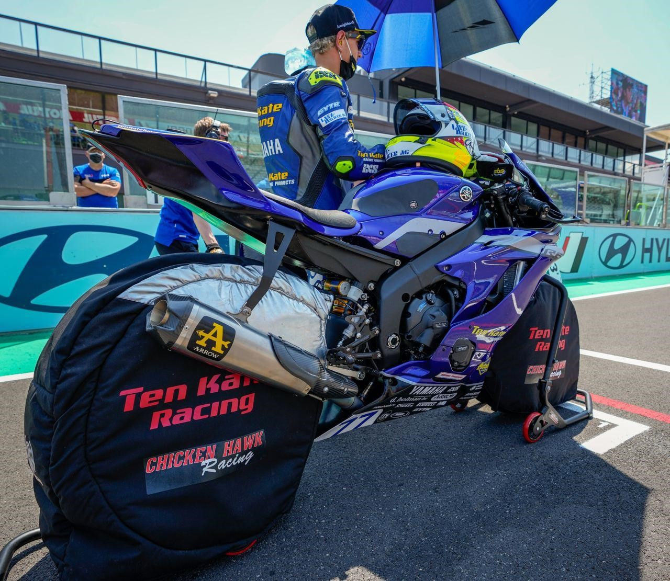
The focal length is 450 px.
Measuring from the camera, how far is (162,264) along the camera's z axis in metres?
1.54

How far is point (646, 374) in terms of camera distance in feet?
12.2

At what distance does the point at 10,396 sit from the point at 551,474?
351 cm

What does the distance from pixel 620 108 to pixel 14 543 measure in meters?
46.6

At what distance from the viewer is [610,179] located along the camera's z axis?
12.0 metres

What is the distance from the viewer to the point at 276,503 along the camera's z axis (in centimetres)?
164

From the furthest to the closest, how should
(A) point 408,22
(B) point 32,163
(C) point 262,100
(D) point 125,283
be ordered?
(B) point 32,163
(A) point 408,22
(C) point 262,100
(D) point 125,283

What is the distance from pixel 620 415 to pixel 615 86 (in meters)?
43.6

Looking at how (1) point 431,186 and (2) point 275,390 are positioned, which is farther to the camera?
(1) point 431,186

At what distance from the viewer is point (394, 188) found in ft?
6.47

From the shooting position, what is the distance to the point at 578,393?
3.02 meters

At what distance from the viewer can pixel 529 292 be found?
2.33 m

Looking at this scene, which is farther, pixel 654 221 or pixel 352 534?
pixel 654 221

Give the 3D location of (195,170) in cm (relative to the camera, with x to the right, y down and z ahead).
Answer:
(-46, -40, 148)

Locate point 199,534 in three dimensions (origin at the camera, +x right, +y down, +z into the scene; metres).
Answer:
(-0.45, 0.81, 1.47)

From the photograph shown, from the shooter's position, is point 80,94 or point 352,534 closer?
point 352,534

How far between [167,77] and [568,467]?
1798 centimetres

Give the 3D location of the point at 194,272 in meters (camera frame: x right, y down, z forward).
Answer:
(-0.47, -0.06, 1.49)

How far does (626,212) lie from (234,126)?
11100 millimetres

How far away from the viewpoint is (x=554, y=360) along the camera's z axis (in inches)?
106

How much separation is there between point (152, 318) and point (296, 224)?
600mm

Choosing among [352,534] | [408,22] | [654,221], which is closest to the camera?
[352,534]

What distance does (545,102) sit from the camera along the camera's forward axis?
28359mm
